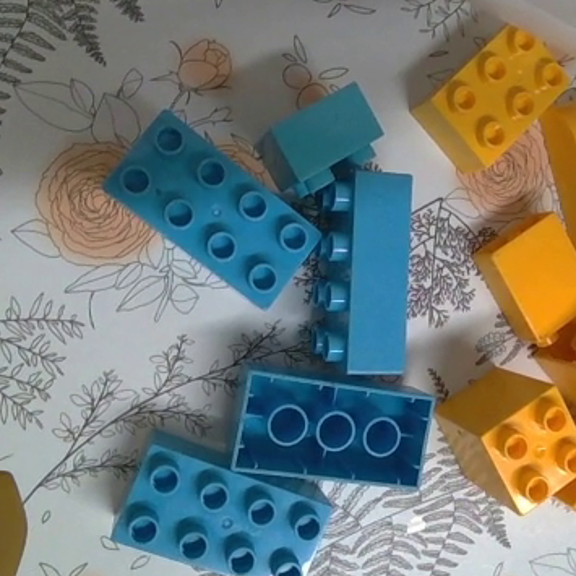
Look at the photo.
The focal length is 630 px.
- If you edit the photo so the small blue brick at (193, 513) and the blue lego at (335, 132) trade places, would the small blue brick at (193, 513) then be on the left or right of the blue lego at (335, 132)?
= right
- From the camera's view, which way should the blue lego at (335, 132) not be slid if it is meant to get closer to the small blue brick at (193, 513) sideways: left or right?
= right
